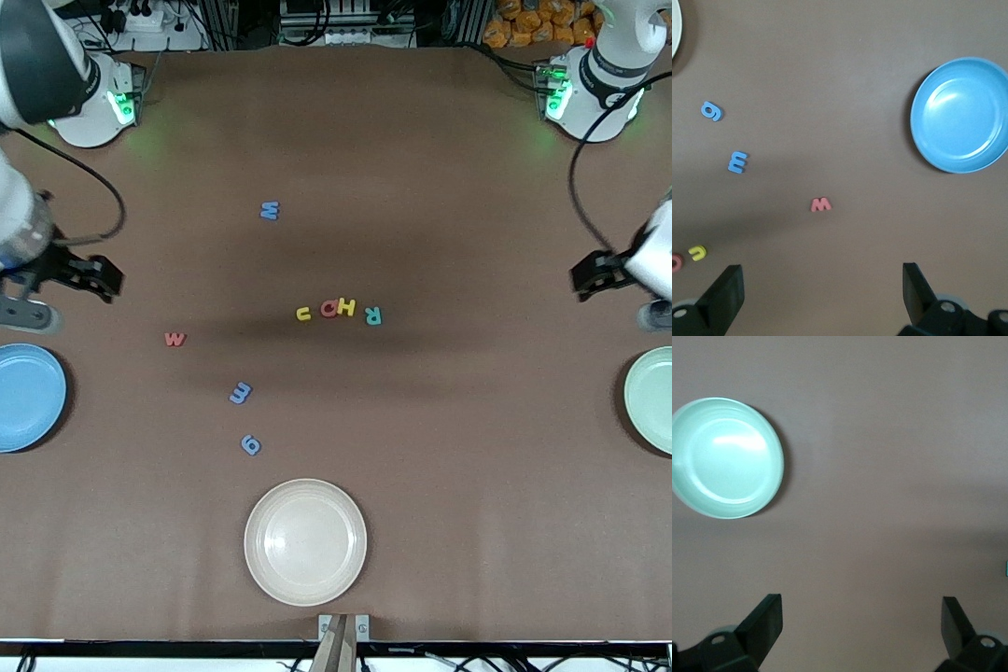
Input: Would you need to slide right to line up with the green plate at (722, 458)? True or false?
Output: False
Input: Compute the depth of the green plate at (722, 458) in camera coordinates.
Output: Approximately 46.9cm
Input: Vertically, in the gripper's view, how far is the green plate at (722, 458) from the jaws' center line?
Output: Up 11.9cm
